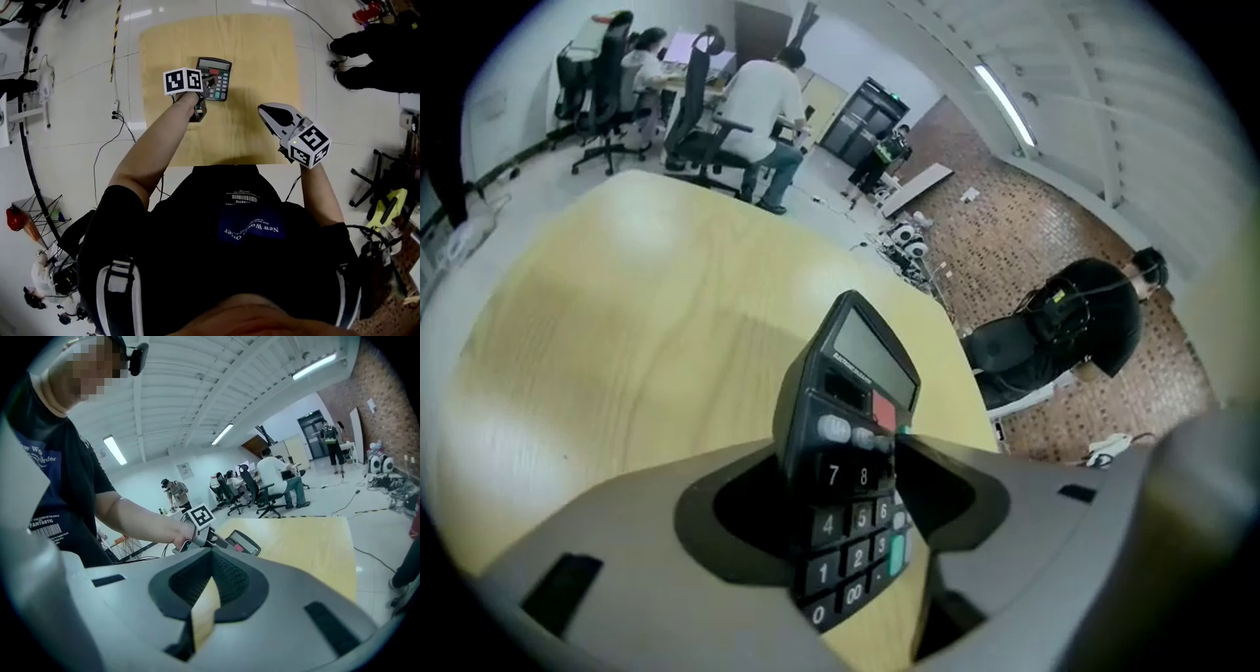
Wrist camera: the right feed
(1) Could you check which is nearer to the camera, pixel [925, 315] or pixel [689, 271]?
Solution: pixel [689, 271]
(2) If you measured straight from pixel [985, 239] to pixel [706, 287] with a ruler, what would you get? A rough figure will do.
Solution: 360 centimeters
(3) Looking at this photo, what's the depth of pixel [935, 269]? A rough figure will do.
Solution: 323 centimeters
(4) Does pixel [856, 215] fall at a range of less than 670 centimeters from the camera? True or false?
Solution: true
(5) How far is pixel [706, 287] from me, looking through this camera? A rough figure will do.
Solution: 14 centimeters
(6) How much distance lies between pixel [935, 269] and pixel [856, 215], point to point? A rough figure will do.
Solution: 165 centimeters
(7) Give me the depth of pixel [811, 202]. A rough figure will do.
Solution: 220 centimeters
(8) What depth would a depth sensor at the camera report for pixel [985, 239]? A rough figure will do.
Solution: 247 centimeters
